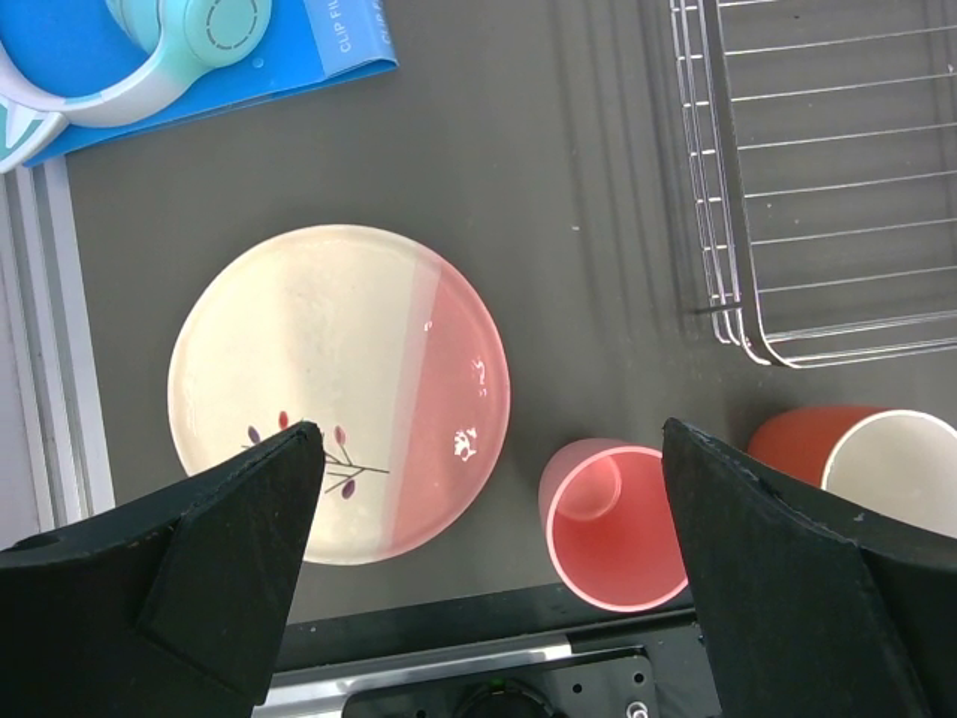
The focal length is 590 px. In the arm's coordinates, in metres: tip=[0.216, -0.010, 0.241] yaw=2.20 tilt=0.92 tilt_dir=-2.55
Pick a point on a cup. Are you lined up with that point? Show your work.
Cup: at (603, 500)
Going straight down, the gripper lands at: (478, 408)
Error right in the image ≈ 0.079 m
Error up in the image ≈ -0.059 m
Image right, in the arm's axes = (cos(yaw), sin(yaw)) = (cos(2.20), sin(2.20)) = (-0.589, 0.808)
Image up, in the arm's axes = (-sin(yaw), cos(yaw)) = (-0.808, -0.589)
Move = error right · image right + error up · image up = 0.079 · (-0.589, 0.808) + (-0.059) · (-0.808, -0.589) = (0.001, 0.099) m
New position = tip + move = (0.216, -0.010) + (0.001, 0.099) = (0.217, 0.089) m
Length of the move = √(0.001² + 0.099²) = 0.099 m
Lined up (within 0.02 m)? 0.099 ≥ 0.02, so no
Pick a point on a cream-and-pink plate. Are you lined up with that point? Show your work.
Cream-and-pink plate: at (347, 329)
Going straight down, the gripper lands at: (478, 408)
Error right in the image ≈ -0.082 m
Error up in the image ≈ 0.049 m
Image right, in the arm's axes = (cos(yaw), sin(yaw)) = (cos(2.20), sin(2.20)) = (-0.589, 0.808)
Image up, in the arm's axes = (-sin(yaw), cos(yaw)) = (-0.808, -0.589)
Move = error right · image right + error up · image up = -0.082 · (-0.589, 0.808) + 0.049 · (-0.808, -0.589) = (0.009, -0.095) m
New position = tip + move = (0.216, -0.010) + (0.009, -0.095) = (0.225, -0.105) m
Length of the move = √(0.009² + (-0.095)²) = 0.095 m
Lined up (within 0.02 m)? 0.095 ≥ 0.02, so no
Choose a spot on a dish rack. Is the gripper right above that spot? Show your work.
Dish rack: at (818, 103)
Going straight down, the gripper lands at: (478, 408)
Error right in the image ≈ 0.226 m
Error up in the image ≈ 0.199 m
Image right, in the arm's axes = (cos(yaw), sin(yaw)) = (cos(2.20), sin(2.20)) = (-0.589, 0.808)
Image up, in the arm's axes = (-sin(yaw), cos(yaw)) = (-0.808, -0.589)
Move = error right · image right + error up · image up = 0.226 · (-0.589, 0.808) + 0.199 · (-0.808, -0.589) = (-0.294, 0.065) m
New position = tip + move = (0.216, -0.010) + (-0.294, 0.065) = (-0.078, 0.055) m
Length of the move = √((-0.294)² + 0.065²) = 0.301 m
Lined up (within 0.02 m)? 0.301 ≥ 0.02, so no
